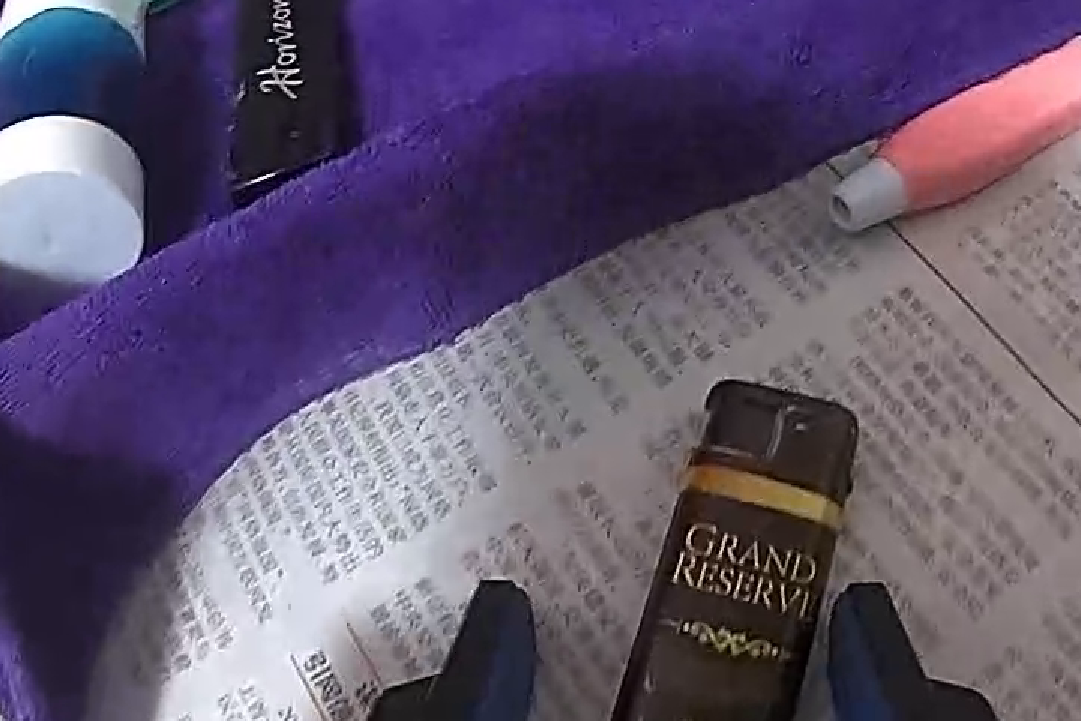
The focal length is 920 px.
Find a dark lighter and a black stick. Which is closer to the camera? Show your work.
Dark lighter: pixel (719, 654), depth: about 11.5 cm
Black stick: pixel (292, 75), depth: about 15.9 cm
Depths: 11.5 < 15.9
Answer: dark lighter
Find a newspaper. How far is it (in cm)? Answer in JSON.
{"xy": [1072, 533], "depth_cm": 13.2}
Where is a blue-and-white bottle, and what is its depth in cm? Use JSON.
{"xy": [59, 128], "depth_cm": 12.6}
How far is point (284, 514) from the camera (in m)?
0.13
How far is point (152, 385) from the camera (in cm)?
11.5
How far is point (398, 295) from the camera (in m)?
0.13
